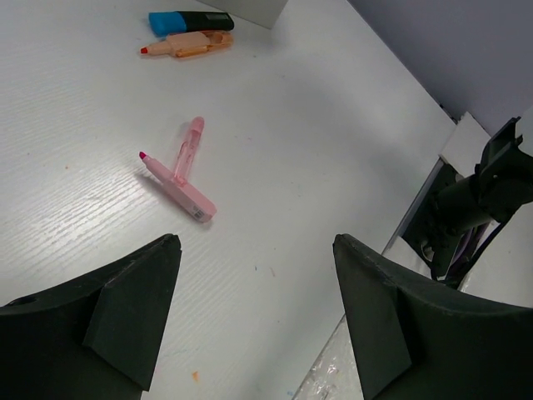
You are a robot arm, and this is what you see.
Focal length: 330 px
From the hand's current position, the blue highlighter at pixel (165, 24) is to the left.
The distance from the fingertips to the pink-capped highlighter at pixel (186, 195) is 136 mm.
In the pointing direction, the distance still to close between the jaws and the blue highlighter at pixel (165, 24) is 281 mm.
